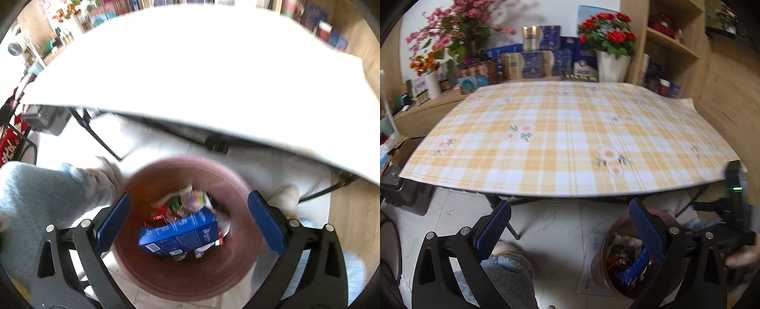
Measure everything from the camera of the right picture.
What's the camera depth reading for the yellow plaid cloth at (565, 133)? Maybe 289 mm.
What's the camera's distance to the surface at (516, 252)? 457 mm.
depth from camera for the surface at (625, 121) 351 mm, roughly.
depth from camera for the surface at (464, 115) Its depth is about 344 mm.
